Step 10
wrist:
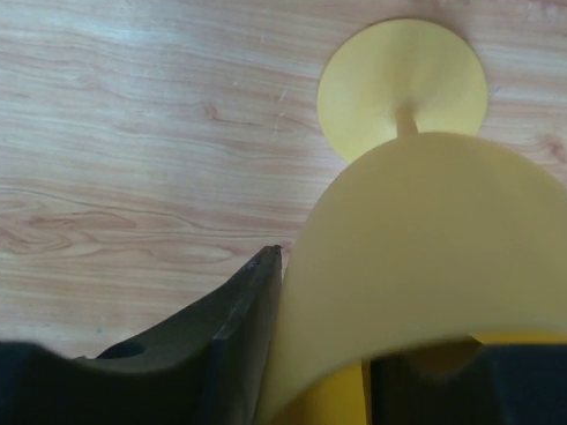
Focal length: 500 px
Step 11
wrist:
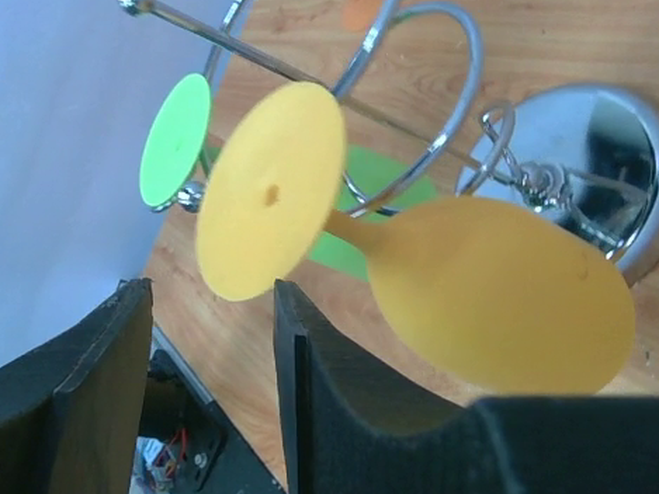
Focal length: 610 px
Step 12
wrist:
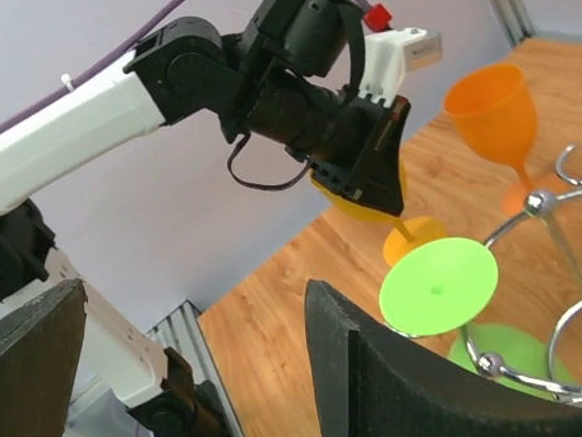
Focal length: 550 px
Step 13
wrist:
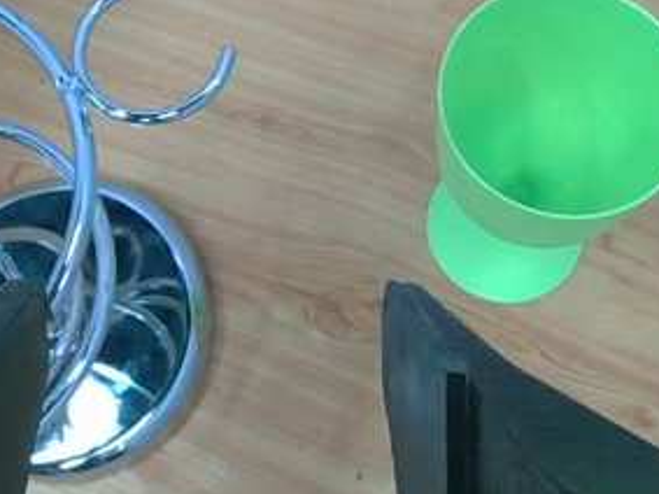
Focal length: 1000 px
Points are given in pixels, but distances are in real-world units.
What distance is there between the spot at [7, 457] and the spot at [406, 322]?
Straight line: 52 mm.
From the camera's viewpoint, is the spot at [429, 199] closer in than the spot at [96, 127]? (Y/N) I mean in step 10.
Y
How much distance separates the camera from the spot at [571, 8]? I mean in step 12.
Around 863 mm.
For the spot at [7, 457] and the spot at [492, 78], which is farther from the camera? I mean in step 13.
I'd go with the spot at [492, 78].
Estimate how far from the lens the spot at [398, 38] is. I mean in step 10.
It's about 195 mm away.
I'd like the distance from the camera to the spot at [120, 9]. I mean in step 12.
Roughly 737 mm from the viewpoint.
